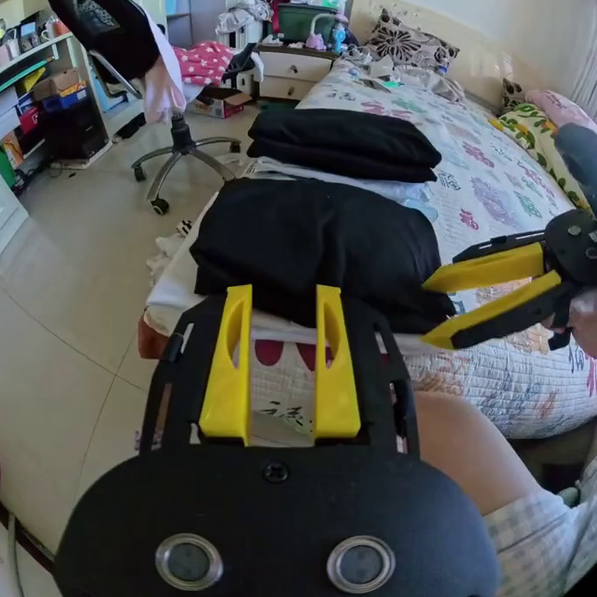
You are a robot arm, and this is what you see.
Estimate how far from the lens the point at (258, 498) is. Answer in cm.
~4.3 cm
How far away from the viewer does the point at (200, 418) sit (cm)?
~6.5 cm
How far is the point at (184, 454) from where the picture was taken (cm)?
~5.0 cm
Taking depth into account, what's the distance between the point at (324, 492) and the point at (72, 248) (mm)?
~1540 mm
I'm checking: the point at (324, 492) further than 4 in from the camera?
no
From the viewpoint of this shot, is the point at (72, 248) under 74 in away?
yes
